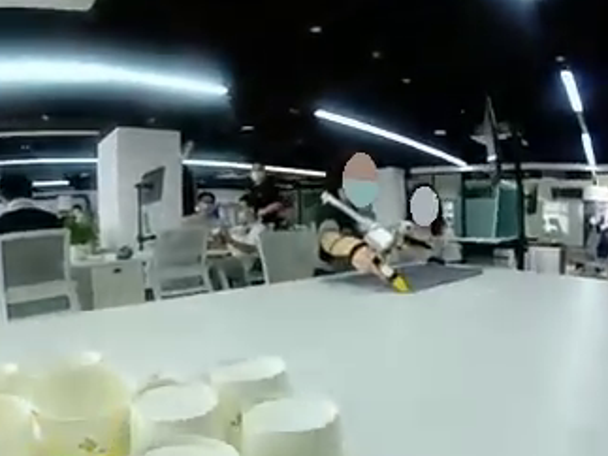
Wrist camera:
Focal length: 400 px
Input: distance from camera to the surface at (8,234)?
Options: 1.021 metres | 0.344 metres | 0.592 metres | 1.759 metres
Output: 1.759 metres
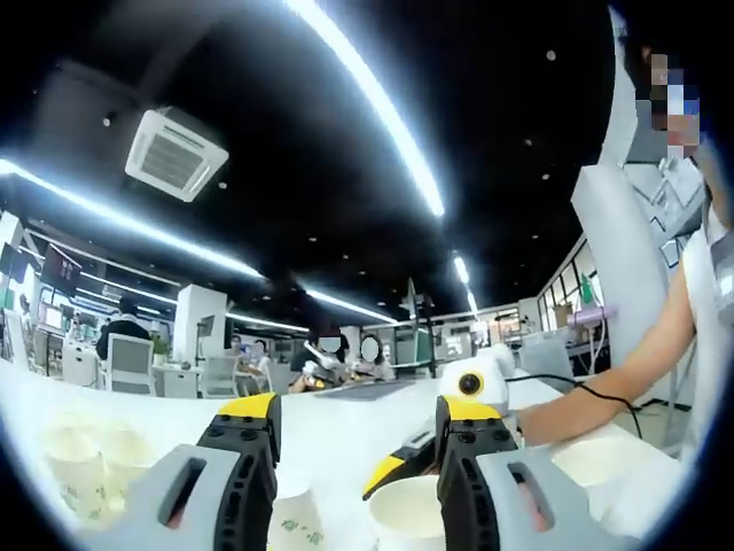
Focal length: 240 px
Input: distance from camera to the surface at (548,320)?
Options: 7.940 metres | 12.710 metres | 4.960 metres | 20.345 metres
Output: 4.960 metres
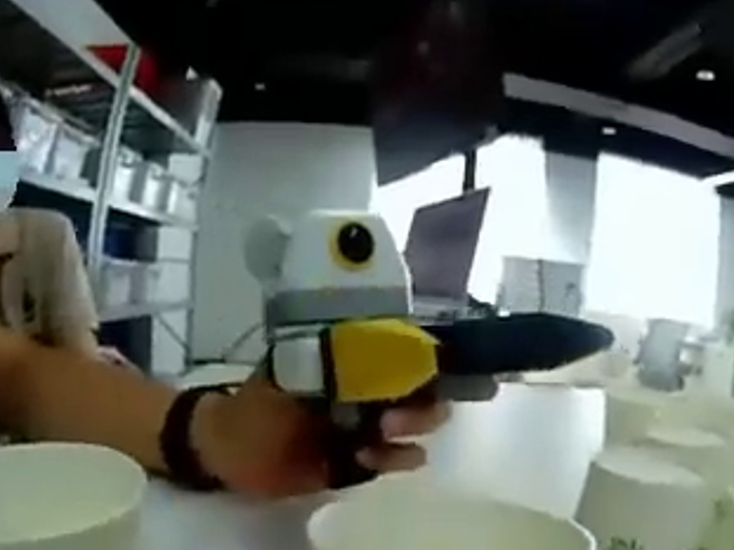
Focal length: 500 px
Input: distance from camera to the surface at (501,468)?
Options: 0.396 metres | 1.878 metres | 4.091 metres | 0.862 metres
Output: 0.396 metres
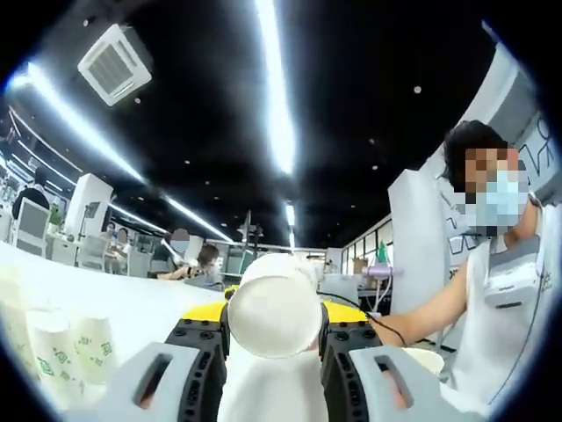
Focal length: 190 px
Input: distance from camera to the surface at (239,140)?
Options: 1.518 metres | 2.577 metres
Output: 2.577 metres
